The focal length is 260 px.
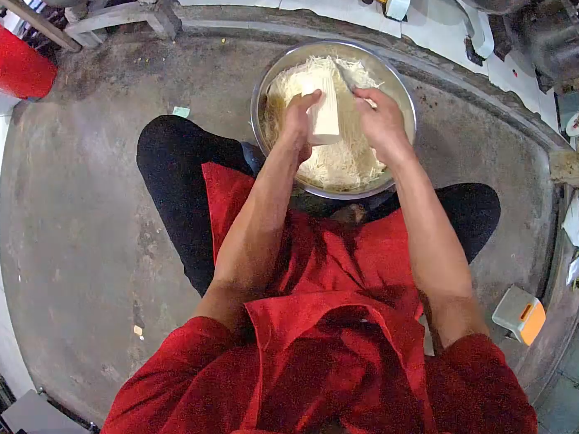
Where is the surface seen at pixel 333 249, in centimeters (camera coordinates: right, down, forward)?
(8.5, 6.4, 49.0)

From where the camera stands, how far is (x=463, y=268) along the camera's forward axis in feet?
1.025

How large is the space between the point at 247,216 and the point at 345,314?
0.224 m

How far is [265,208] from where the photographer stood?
399mm

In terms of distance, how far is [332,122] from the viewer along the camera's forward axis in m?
0.421

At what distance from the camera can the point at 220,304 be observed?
0.985ft

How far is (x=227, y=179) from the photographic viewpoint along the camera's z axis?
1.406ft

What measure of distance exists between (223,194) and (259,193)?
0.061 metres

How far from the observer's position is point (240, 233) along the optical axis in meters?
0.389

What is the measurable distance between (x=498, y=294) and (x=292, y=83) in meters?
1.346

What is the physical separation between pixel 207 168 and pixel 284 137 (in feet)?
0.453

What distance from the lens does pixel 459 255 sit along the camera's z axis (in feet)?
1.055

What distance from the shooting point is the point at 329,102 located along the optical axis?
1.385ft

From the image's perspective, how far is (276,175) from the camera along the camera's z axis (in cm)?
40.9

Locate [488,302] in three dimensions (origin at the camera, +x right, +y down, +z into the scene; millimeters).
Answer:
(1013, 450, 956)

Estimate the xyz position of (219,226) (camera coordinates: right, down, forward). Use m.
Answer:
(-0.116, 0.017, 0.411)
